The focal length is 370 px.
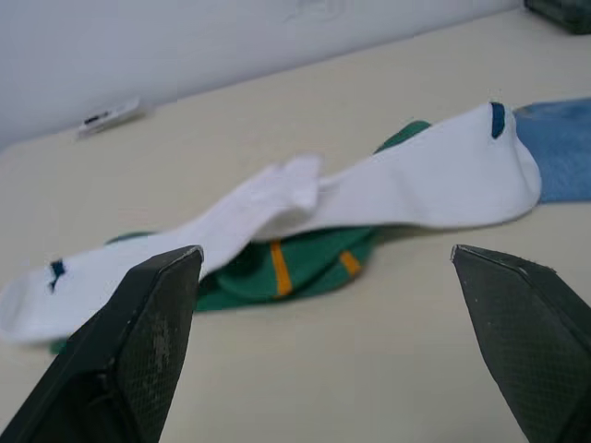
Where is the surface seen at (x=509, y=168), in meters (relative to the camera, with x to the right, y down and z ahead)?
(0.127, -0.031, 0.216)

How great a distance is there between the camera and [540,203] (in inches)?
8.57

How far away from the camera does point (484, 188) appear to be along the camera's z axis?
0.22m

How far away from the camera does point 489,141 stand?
22.3 centimetres

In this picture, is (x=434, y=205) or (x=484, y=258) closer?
(x=484, y=258)

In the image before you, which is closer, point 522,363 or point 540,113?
point 522,363

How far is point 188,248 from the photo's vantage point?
0.10 metres

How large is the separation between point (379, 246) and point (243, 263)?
0.08 m

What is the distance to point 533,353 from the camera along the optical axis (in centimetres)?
6.8

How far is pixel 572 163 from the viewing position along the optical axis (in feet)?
0.74

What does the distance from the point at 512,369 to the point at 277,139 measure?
0.34 metres

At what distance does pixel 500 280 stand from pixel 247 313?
0.485ft

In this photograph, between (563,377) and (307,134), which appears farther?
(307,134)

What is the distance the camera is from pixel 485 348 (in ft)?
0.28

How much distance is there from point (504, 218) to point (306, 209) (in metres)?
0.12

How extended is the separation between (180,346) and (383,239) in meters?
0.17

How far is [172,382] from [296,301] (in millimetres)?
128

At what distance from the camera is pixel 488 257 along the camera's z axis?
3.32 inches

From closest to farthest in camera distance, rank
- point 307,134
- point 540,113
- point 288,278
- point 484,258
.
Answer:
point 484,258
point 288,278
point 540,113
point 307,134

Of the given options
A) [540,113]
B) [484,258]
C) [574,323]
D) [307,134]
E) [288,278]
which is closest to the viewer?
[574,323]

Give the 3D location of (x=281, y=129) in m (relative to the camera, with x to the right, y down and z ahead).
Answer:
(-0.017, -0.102, 0.409)

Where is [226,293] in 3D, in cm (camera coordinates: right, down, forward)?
(-3.9, 4.1, 20.7)

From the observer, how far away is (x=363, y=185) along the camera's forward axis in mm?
246
